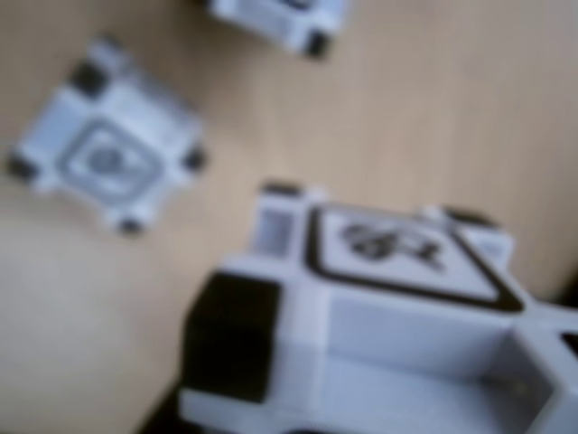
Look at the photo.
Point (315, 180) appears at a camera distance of 17.2 cm.
